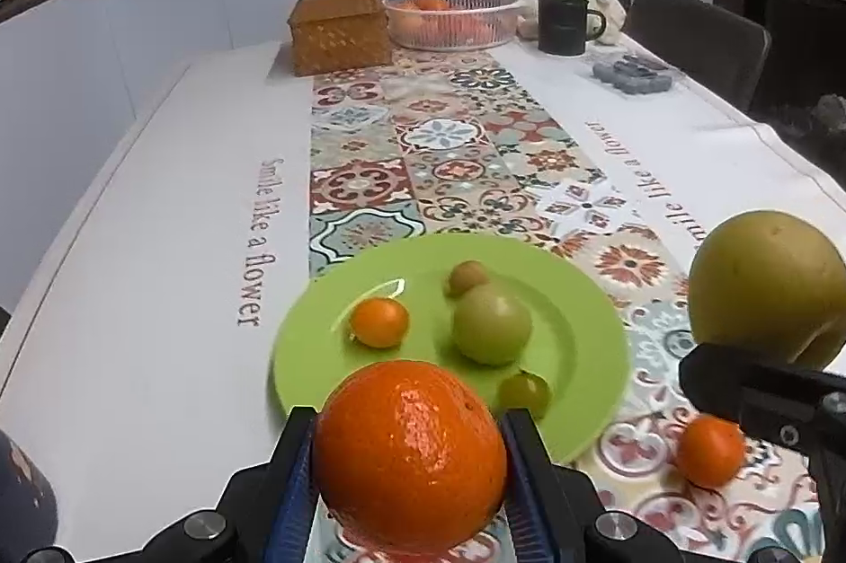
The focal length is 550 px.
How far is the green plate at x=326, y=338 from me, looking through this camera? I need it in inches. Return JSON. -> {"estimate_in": 13.9}
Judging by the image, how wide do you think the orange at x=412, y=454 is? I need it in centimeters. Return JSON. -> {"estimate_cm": 3.5}
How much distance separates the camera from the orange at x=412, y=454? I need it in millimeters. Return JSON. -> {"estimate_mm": 91}
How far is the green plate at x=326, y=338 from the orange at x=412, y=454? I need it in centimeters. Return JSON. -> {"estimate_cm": 26.8}
